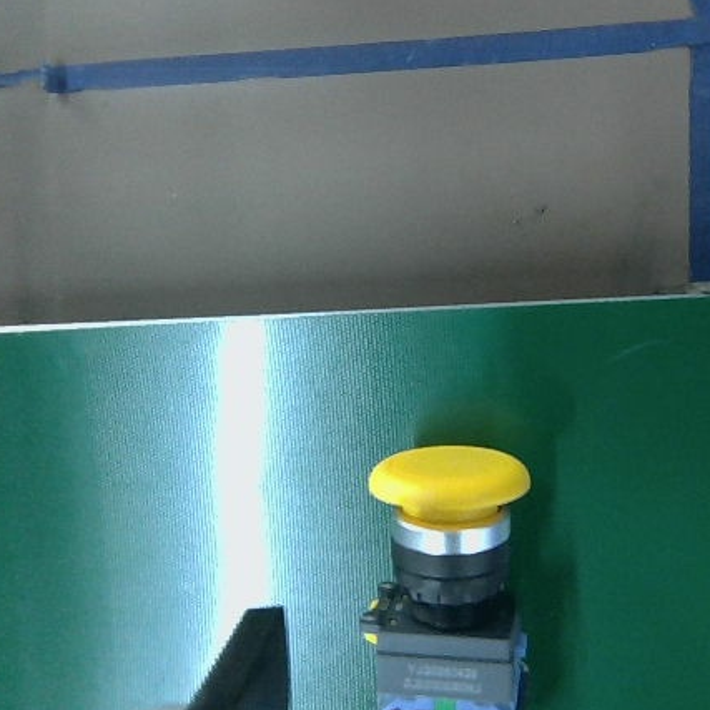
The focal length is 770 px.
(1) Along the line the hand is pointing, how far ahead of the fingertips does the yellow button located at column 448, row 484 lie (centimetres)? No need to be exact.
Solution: 3
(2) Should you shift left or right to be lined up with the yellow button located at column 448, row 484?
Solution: left
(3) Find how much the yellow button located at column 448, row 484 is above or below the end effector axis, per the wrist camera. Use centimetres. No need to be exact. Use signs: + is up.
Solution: +2
